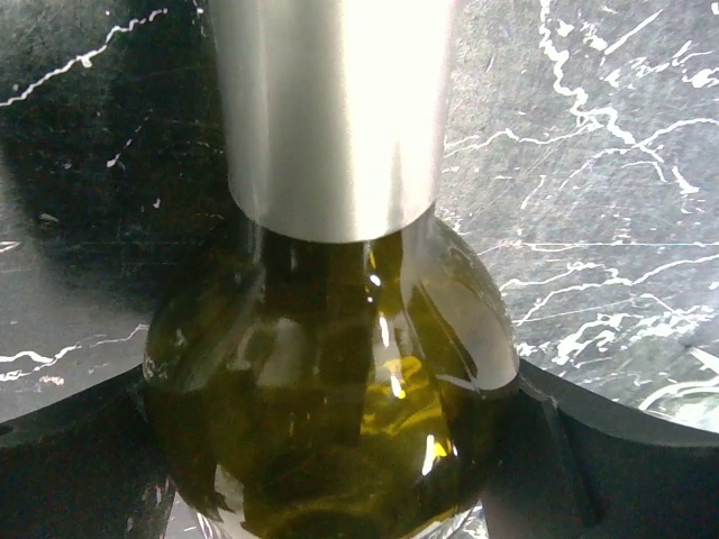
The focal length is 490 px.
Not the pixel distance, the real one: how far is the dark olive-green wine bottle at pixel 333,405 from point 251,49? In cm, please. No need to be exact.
6 centimetres
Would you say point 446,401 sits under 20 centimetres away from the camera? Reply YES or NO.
YES
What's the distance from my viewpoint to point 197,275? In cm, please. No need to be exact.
9 centimetres
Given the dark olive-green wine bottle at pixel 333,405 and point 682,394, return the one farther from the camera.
point 682,394
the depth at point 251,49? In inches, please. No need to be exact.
3 inches
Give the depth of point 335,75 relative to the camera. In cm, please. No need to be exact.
7 centimetres
